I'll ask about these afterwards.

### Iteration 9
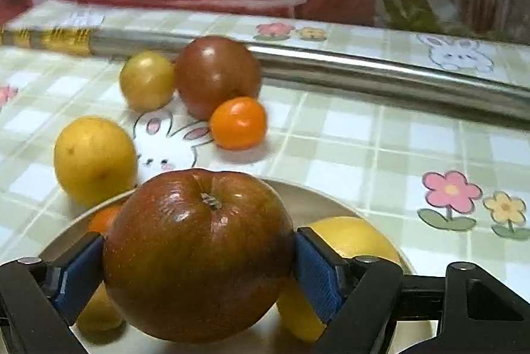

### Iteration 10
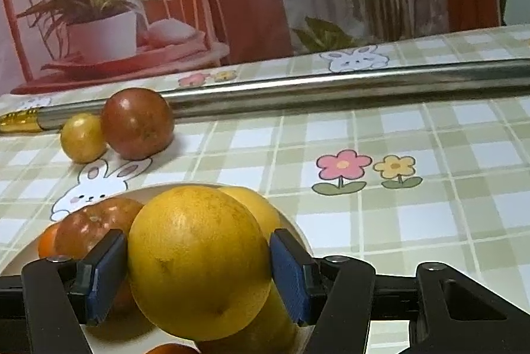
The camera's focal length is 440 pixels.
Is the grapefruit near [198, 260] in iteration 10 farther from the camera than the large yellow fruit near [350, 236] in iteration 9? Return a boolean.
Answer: false
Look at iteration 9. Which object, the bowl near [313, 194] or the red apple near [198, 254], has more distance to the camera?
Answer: the bowl
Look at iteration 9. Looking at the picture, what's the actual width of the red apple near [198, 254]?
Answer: ~55 mm
